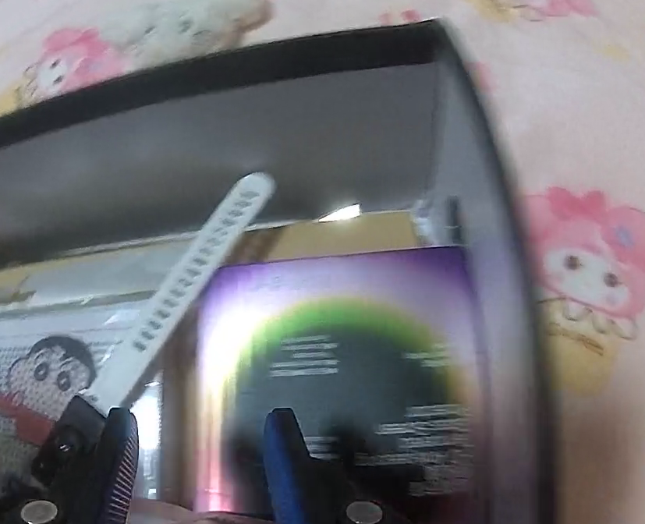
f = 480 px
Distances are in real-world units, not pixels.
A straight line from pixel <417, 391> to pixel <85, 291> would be 145 mm long.
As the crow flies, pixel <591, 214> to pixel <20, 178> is 258 mm.
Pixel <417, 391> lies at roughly 156 mm from the camera.
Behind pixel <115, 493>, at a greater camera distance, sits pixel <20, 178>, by 96 mm.
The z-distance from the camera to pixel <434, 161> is 196 mm.
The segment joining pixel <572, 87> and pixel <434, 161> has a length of 110 mm.
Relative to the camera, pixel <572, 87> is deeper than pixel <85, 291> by 32 mm.
